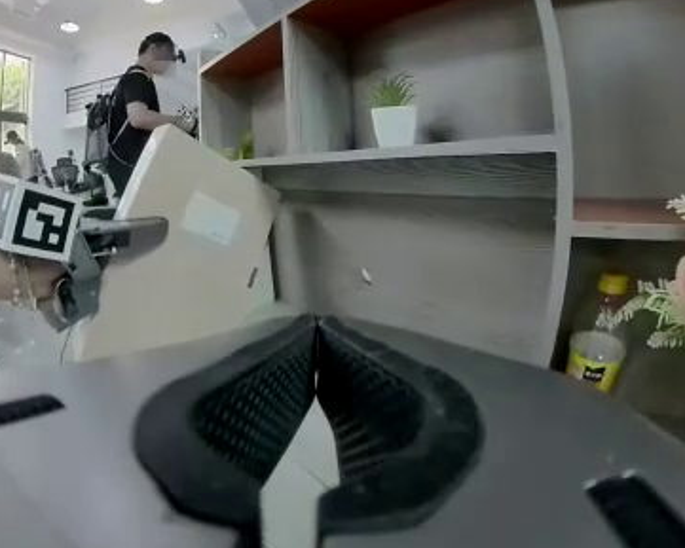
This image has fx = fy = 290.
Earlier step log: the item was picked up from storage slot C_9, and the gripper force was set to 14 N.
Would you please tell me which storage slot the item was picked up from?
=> The item was picked up from storage slot C_9.
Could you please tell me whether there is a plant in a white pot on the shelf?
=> Yes, there is a green plant in a white pot on the shelf.
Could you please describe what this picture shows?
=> A wrist or hand-held camera looks past a black gripper toward a grey shelving unit with a small potted plant and a yellow-capped bottle, while a person in a black shirt stands in the background.
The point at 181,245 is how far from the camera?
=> It's 0.339 meters away.
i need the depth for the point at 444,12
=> I'd say 0.266 meters.
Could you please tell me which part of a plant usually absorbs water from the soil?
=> The roots
